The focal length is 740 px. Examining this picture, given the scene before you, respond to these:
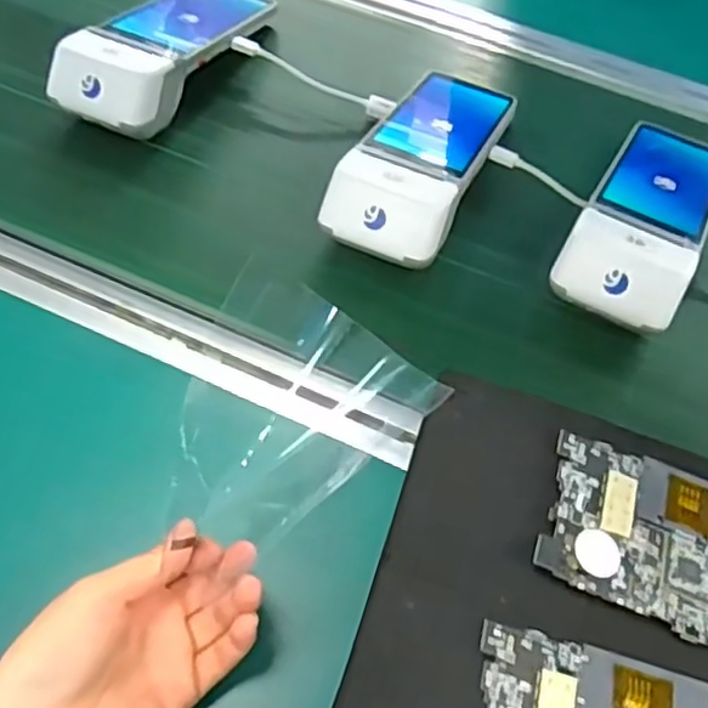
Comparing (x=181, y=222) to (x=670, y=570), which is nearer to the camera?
(x=670, y=570)

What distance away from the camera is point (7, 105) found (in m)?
0.574

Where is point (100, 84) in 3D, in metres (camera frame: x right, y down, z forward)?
(-0.180, -0.192, 0.540)

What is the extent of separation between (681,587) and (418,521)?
11.7 centimetres

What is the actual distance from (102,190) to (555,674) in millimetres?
454

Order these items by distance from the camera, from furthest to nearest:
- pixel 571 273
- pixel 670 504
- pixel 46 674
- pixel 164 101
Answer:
pixel 164 101
pixel 571 273
pixel 670 504
pixel 46 674

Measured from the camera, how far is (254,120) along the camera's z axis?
623mm

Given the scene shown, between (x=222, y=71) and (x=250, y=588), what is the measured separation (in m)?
0.463

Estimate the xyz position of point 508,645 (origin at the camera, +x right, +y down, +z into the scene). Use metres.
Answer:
(0.061, 0.115, 0.286)

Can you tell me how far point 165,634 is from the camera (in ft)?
1.105

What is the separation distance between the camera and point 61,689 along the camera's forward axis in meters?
0.294

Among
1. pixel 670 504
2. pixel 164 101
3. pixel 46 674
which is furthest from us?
pixel 164 101

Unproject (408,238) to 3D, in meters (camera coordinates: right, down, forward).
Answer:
(0.036, -0.075, 0.480)

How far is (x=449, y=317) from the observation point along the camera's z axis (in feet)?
1.698

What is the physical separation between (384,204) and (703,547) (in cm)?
27.8

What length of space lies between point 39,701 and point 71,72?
0.430m

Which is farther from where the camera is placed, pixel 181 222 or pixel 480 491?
pixel 181 222

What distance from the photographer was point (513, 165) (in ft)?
1.858

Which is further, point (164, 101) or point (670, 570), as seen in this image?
point (164, 101)

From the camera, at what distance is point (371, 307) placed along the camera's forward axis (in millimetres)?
524

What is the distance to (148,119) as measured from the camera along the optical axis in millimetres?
551

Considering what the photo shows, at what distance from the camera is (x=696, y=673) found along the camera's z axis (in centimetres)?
29.1

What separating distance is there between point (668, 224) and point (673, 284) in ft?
0.214
